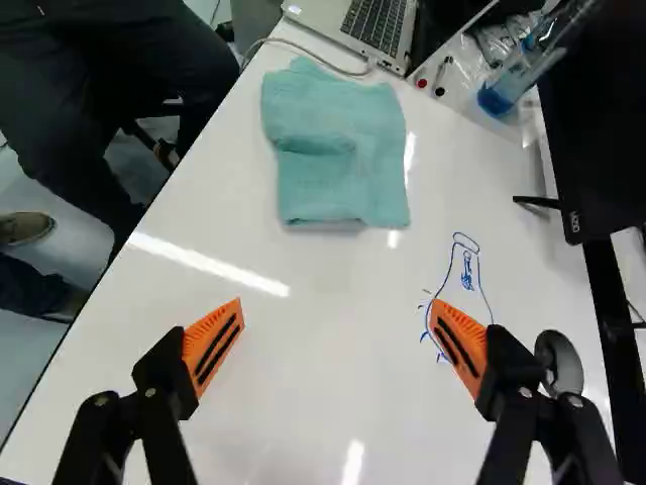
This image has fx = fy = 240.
depth at the point at [419, 462] (inches) ... 8.5
estimated depth of the point at [209, 289] (inches) ... 8.4
the point at [151, 388] depth estimate (inches) ... 4.0
depth of the point at [209, 144] (inches) ... 10.3
the point at [440, 147]–the point at [211, 19] distance (inches) ... 70.0
depth reading for the point at [585, 309] (inches) ... 14.0
measured depth of the point at [440, 147] (inches) ... 15.1
depth to the point at [211, 19] (inches) ... 54.1
